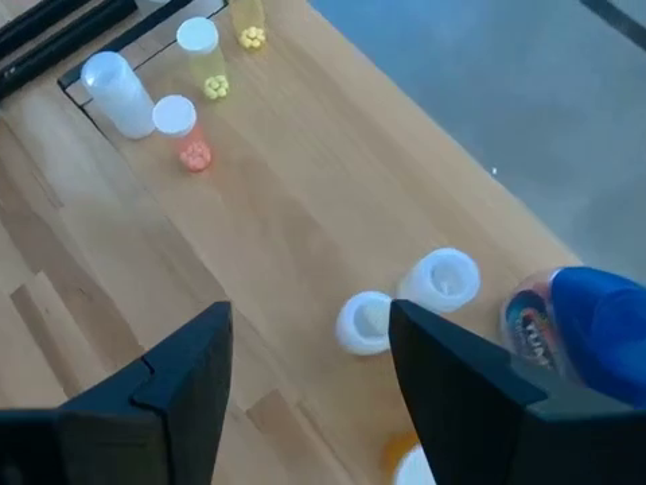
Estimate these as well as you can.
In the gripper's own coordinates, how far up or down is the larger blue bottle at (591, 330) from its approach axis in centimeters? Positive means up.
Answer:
-4.8
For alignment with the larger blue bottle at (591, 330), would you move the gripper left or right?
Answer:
right
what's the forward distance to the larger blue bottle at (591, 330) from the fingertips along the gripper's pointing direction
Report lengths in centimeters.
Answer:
7.1
